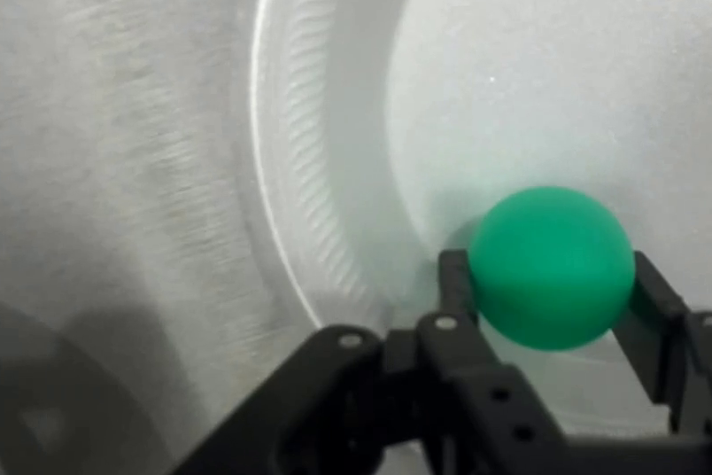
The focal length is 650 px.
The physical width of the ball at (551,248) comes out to 1.5 inches.
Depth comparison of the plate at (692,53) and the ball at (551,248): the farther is the plate.
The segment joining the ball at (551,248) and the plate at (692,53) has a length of 3.0 inches.
